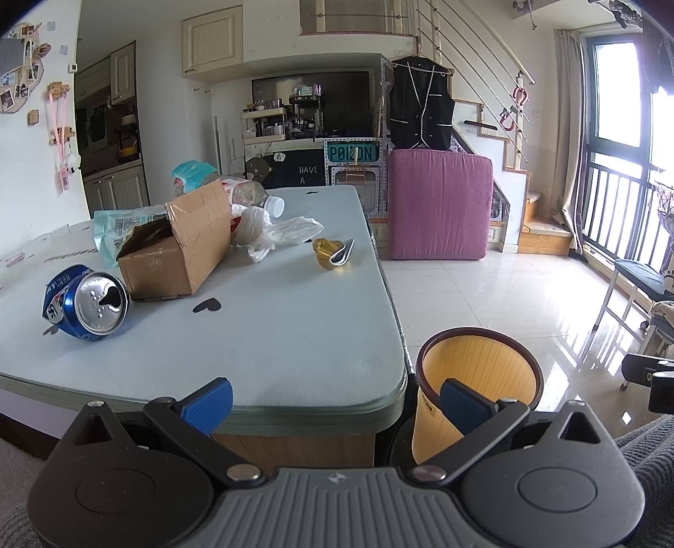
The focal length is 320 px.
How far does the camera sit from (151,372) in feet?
0.621

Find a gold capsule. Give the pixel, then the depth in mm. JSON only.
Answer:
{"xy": [330, 251], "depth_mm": 305}

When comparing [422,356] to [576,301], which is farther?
[576,301]

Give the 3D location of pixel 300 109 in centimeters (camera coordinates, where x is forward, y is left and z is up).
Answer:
(201.0, 25.8, 146.8)

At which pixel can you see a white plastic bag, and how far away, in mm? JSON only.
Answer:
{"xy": [278, 232], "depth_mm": 354}

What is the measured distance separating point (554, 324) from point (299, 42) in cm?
237.8

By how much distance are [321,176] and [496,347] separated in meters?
1.917

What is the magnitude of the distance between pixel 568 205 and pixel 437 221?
1.476 metres

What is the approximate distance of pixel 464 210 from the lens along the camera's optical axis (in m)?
1.950

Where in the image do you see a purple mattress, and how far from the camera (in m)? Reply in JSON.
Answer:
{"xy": [438, 207], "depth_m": 1.950}

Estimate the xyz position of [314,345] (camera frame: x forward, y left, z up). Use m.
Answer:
(0.201, 0.014, -0.026)

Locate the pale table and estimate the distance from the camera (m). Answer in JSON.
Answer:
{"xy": [274, 337], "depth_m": 0.215}

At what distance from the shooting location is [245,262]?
0.339 m

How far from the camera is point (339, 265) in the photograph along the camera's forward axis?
0.314 metres

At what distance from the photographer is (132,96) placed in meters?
1.703

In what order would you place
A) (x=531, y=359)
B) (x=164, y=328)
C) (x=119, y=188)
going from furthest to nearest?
(x=119, y=188) > (x=531, y=359) > (x=164, y=328)

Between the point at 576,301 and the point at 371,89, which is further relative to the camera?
the point at 371,89

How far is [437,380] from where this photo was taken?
645mm

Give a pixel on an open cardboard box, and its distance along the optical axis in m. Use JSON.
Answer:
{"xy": [181, 249], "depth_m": 0.254}

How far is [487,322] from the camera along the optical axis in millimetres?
1513

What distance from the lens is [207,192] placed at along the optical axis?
26.8 cm

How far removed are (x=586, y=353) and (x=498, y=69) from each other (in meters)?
2.003

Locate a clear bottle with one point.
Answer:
(253, 196)
